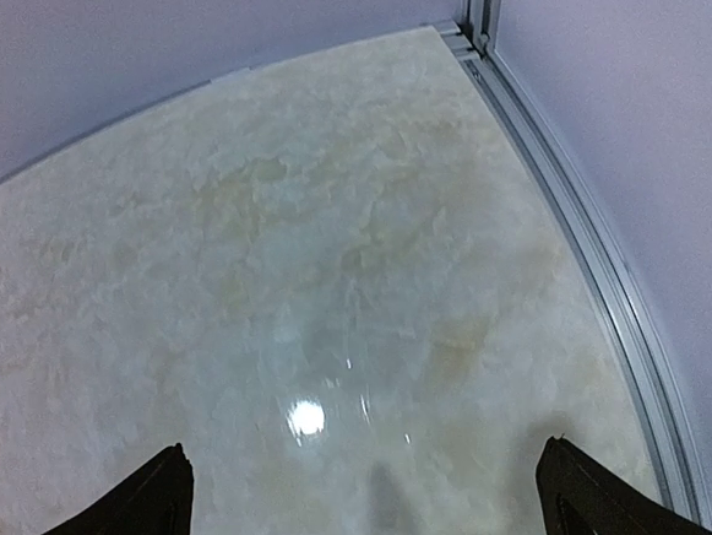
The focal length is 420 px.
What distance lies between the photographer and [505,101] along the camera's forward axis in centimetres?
33.5

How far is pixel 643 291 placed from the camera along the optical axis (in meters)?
0.253

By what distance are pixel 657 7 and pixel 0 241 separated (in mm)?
593

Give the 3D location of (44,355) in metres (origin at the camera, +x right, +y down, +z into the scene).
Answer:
(-0.257, 0.073, 0.274)

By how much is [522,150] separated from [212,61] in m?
0.306

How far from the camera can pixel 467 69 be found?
35.1 centimetres

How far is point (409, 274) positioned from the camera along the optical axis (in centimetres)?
26.7

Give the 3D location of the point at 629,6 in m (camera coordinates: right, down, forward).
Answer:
(0.172, -0.163, 0.188)

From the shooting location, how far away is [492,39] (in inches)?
14.98

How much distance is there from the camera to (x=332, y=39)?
1.243ft

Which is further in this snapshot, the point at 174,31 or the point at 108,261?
the point at 174,31

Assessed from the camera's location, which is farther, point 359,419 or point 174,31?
point 174,31

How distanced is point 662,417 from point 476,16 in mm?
405

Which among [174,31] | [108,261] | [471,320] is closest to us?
[471,320]

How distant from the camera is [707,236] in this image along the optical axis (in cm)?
18.6

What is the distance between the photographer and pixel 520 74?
0.361m

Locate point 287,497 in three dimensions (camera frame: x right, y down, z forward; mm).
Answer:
(-41, 135, 219)

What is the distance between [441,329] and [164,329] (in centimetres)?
18.8

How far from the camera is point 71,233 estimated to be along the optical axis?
1.048ft

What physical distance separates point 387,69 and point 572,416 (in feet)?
1.032

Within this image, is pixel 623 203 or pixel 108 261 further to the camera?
pixel 108 261

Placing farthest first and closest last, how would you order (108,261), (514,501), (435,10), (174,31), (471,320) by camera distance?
(435,10)
(174,31)
(108,261)
(471,320)
(514,501)
